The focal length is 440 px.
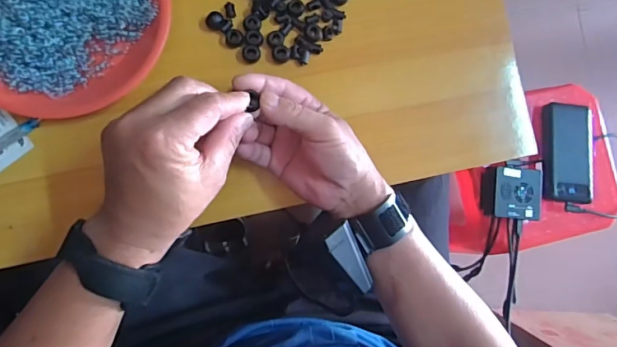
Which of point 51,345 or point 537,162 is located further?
point 537,162

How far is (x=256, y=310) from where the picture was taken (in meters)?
0.567

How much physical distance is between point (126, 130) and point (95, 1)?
18.5cm

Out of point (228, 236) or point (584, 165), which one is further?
point (228, 236)

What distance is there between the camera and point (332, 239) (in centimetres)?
36.1

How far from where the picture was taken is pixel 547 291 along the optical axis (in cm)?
98.9

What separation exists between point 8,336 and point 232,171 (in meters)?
0.213

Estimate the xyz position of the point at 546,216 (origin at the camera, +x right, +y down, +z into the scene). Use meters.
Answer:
(0.378, 0.068, 0.692)

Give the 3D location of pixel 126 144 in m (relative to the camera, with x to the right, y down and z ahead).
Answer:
(-0.116, -0.020, 0.291)

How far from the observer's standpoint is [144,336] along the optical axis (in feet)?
1.665

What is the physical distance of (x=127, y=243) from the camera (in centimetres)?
30.9

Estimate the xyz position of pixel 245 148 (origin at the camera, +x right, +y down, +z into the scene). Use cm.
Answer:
(-5.3, -2.2, 37.9)

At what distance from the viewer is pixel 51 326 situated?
0.306m

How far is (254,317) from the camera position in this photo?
1.856 feet

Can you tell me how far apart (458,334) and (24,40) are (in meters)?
0.458

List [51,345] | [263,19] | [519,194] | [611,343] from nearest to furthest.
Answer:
1. [51,345]
2. [263,19]
3. [519,194]
4. [611,343]

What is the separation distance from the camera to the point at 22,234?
0.427 meters

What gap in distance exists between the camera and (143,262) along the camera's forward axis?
0.317 meters

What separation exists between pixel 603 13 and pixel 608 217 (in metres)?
0.706

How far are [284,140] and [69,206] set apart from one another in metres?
0.214

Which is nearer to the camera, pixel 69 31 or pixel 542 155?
pixel 69 31

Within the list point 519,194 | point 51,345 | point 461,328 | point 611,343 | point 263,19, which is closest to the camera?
point 51,345

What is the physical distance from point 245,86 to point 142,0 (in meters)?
0.147
